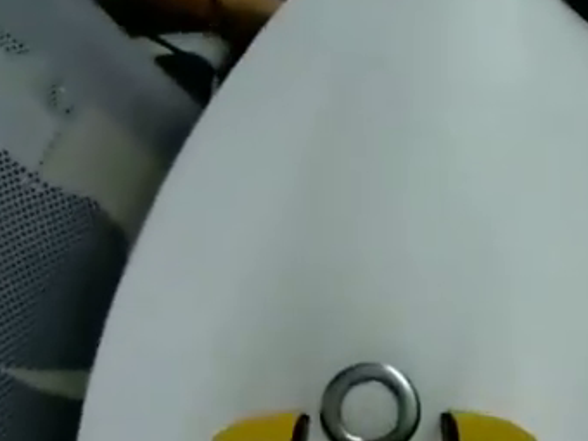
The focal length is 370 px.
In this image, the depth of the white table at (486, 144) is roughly 16.0 centimetres.
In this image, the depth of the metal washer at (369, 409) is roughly 11.8 centimetres.
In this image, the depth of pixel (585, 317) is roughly 11.2 centimetres.
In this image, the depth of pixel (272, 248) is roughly 15.6 centimetres.
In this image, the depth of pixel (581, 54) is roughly 18.3 centimetres.
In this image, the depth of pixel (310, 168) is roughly 17.2 centimetres.
